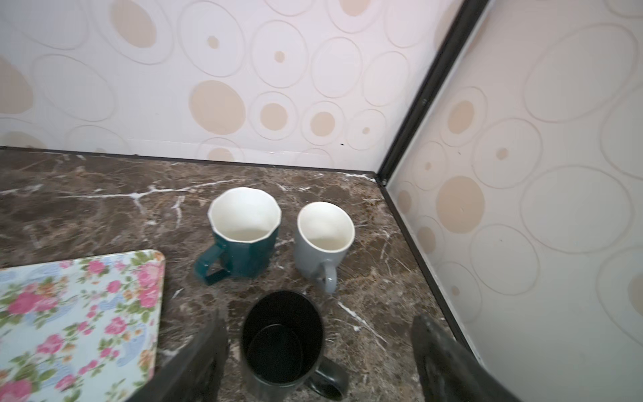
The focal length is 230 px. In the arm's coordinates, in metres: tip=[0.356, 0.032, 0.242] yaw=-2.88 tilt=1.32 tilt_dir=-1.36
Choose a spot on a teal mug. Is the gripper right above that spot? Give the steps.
Teal mug: at (243, 243)
Going straight down, the gripper lands: below the image
Error right in the image ≈ -0.063 m
Error up in the image ≈ 0.117 m
Image right, in the arm's axes = (cos(yaw), sin(yaw)) = (cos(-2.88), sin(-2.88)) = (-0.966, -0.259)
Image up, in the arm's axes = (-sin(yaw), cos(yaw)) = (0.259, -0.966)
Move = error right * image right + error up * image up = -0.063 * (-0.966, -0.259) + 0.117 * (0.259, -0.966) = (0.091, -0.097) m
Target = tip + move = (0.356, 0.032) + (0.091, -0.097) = (0.447, -0.065) m
Length of the move = sqrt(0.091^2 + (-0.097)^2) = 0.133 m
Lined up (within 0.02 m)? 0.133 >= 0.02, so no
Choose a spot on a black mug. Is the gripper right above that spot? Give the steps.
Black mug: at (281, 344)
Going straight down, the gripper lands: below the image
Error right in the image ≈ -0.003 m
Error up in the image ≈ 0.062 m
Image right, in the arm's axes = (cos(yaw), sin(yaw)) = (cos(-2.88), sin(-2.88)) = (-0.966, -0.259)
Image up, in the arm's axes = (-sin(yaw), cos(yaw)) = (0.259, -0.966)
Move = error right * image right + error up * image up = -0.003 * (-0.966, -0.259) + 0.062 * (0.259, -0.966) = (0.019, -0.059) m
Target = tip + move = (0.356, 0.032) + (0.019, -0.059) = (0.375, -0.027) m
Length of the move = sqrt(0.019^2 + (-0.059)^2) = 0.062 m
Lined up (within 0.02 m)? 0.062 >= 0.02, so no
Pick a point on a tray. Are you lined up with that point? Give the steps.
Tray: at (70, 313)
Going straight down, the gripper lands: below the image
Error right in the image ≈ -0.247 m
Error up in the image ≈ 0.073 m
Image right, in the arm's axes = (cos(yaw), sin(yaw)) = (cos(-2.88), sin(-2.88)) = (-0.966, -0.259)
Image up, in the arm's axes = (-sin(yaw), cos(yaw)) = (0.259, -0.966)
Move = error right * image right + error up * image up = -0.247 * (-0.966, -0.259) + 0.073 * (0.259, -0.966) = (0.258, -0.007) m
Target = tip + move = (0.356, 0.032) + (0.258, -0.007) = (0.614, 0.025) m
Length of the move = sqrt(0.258^2 + (-0.007)^2) = 0.258 m
Lined up (within 0.02 m)? 0.258 >= 0.02, so no
